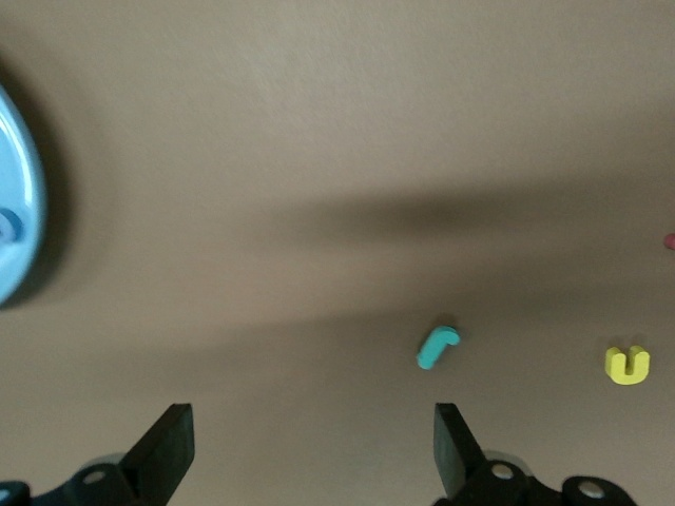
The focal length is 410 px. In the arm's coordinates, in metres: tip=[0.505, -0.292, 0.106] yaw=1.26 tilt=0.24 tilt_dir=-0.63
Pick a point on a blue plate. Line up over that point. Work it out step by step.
Blue plate: at (22, 179)
Spot straight below the gripper: (338, 298)
Gap right in the image ~ -0.194 m
Gap up in the image ~ 0.082 m
Image right, in the arm's axes = (cos(yaw), sin(yaw)) = (cos(1.26), sin(1.26)) = (0.306, 0.952)
Image up, in the arm's axes = (-sin(yaw), cos(yaw)) = (-0.952, 0.306)
Move = gap right * image right + gap up * image up = -0.194 * (0.306, 0.952) + 0.082 * (-0.952, 0.306) = (-0.137, -0.160) m
Target = tip + move = (0.505, -0.292) + (-0.137, -0.160) = (0.368, -0.452) m
Distance to move = sqrt((-0.137)**2 + (-0.160)**2) = 0.211 m
Lined up to begin with (within 0.02 m)? 0.211 >= 0.02, so no
